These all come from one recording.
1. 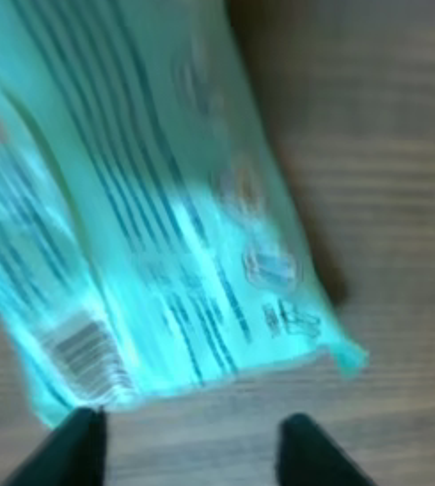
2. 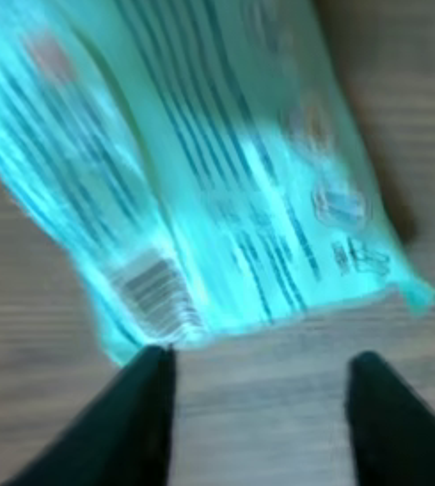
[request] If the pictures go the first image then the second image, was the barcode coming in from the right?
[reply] No.
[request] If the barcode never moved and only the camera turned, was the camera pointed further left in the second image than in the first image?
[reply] Yes.
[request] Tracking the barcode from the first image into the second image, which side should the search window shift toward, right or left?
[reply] Right.
